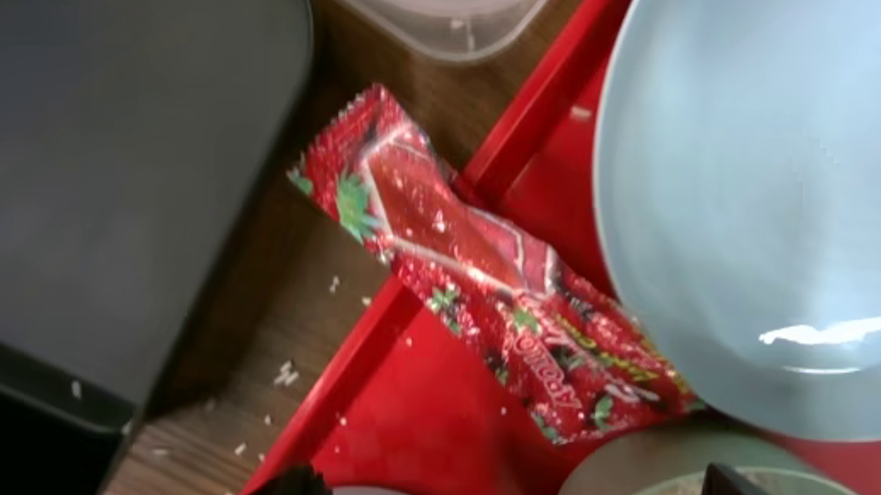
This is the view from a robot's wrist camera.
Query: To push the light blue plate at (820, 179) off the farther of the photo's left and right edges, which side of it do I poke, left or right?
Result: Right
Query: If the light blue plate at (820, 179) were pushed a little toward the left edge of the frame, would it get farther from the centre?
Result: No
